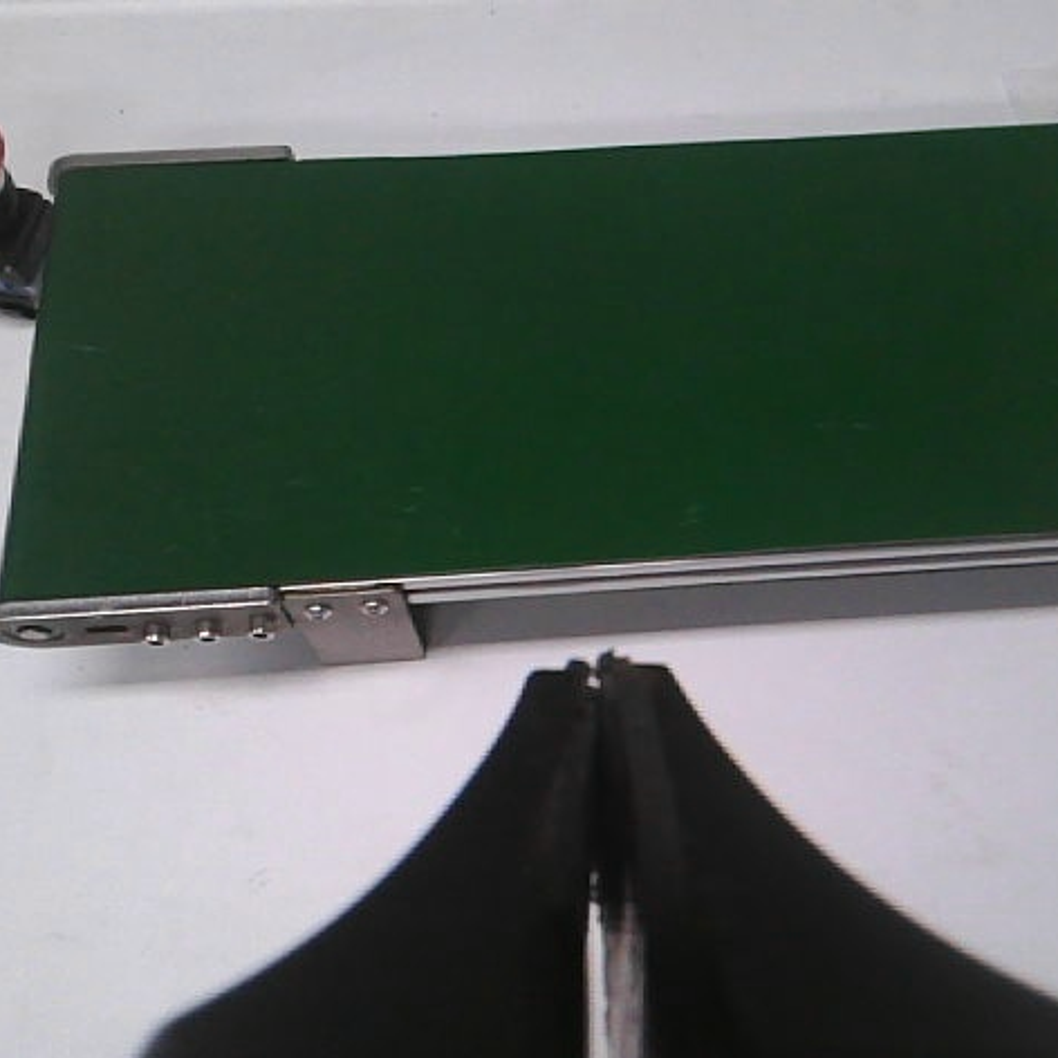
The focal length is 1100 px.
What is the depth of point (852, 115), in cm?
47.1
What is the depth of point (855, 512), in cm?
31.9
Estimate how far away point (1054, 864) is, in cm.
34.7
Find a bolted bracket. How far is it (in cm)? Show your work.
Pixel: (353, 626)
Edges: (294, 624), (413, 624)
Size in pixels = 413 - 294 = 119 px
Real size ≈ 3.5 cm
Depth = focal length · real size / size in pixels = 1100 · 3.5 / 119 = 32.4 cm
